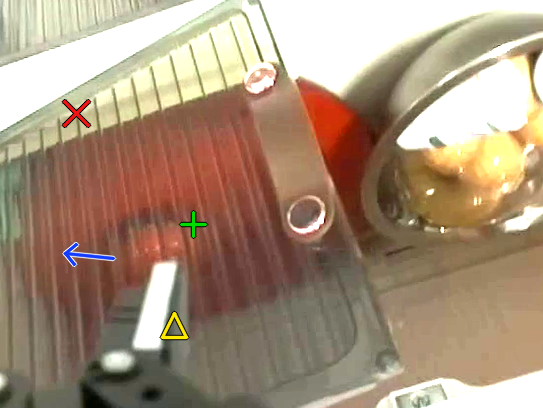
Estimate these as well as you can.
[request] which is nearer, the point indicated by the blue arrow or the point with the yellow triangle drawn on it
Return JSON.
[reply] {"answer": "point with the yellow triangle drawn on it"}
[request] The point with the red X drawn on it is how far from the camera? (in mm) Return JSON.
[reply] {"answer_mm": 386}
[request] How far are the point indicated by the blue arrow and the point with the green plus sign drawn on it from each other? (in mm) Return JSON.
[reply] {"answer_mm": 69}
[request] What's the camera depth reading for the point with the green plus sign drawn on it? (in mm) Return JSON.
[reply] {"answer_mm": 313}
